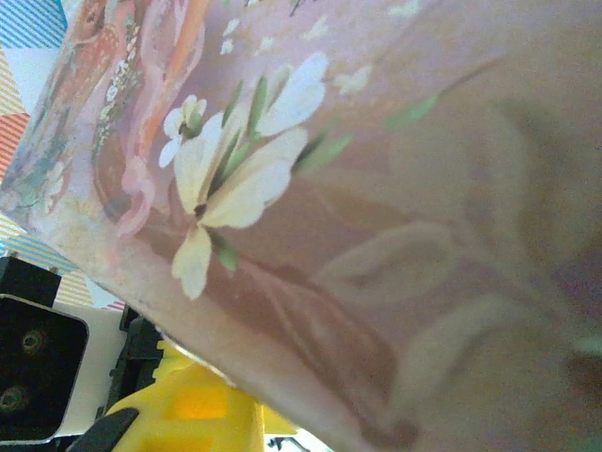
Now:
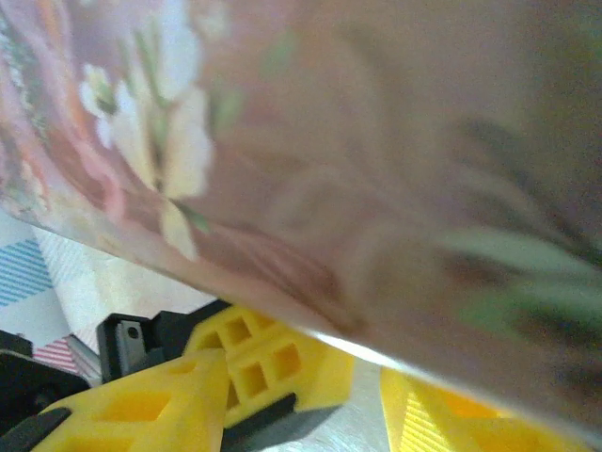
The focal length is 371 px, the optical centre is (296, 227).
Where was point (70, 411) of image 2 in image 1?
on the gripper
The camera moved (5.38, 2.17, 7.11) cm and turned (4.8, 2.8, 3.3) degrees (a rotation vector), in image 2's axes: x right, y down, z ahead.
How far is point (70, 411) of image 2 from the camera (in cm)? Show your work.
Same point in image 1: it moves with the camera, so can't triangulate
Depth ~ 6.2 cm
